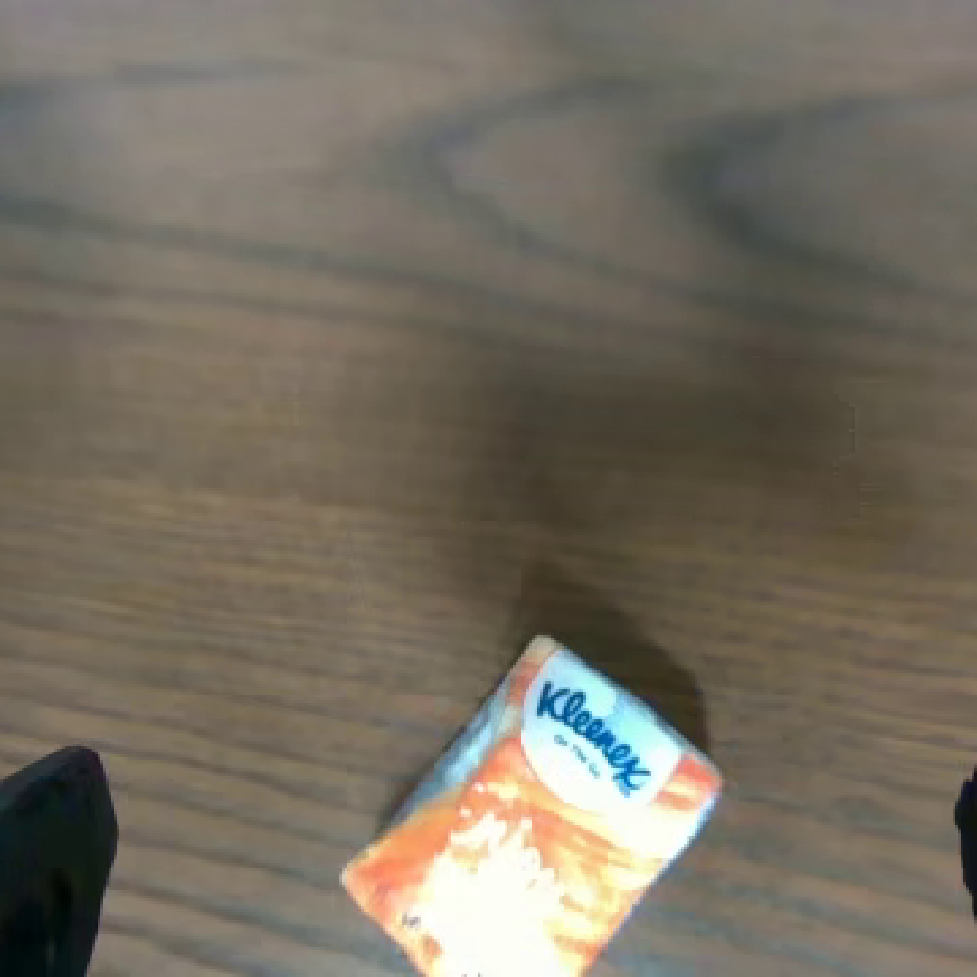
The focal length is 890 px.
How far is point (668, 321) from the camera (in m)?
0.25
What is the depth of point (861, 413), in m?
0.24
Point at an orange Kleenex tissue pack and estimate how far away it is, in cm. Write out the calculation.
Pixel: (560, 804)
Edges: (441, 762), (625, 913)
Size in pixels = √((625 − 441)² + (913 − 762)²) = 238 px
Real size ≈ 5.1 cm
Depth = focal length × real size / size in pixels = 890 × 5.1 / 238 = 19.1 cm
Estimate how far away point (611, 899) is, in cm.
18.6
